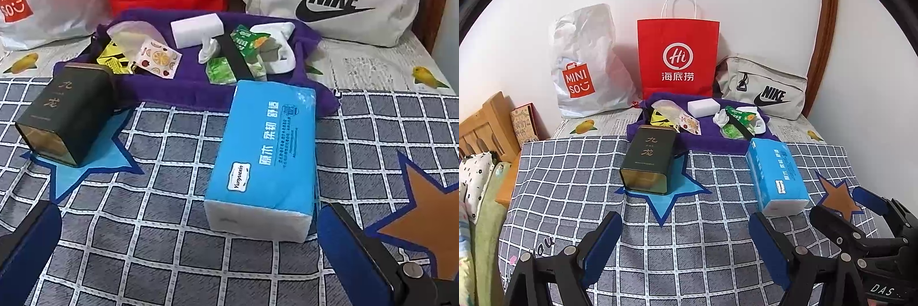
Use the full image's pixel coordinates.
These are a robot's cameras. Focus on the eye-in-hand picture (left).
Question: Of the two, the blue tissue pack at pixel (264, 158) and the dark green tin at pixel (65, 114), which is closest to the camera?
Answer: blue tissue pack

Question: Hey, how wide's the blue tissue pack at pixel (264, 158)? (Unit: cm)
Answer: 8.7

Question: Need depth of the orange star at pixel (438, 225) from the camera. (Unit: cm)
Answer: 21.8

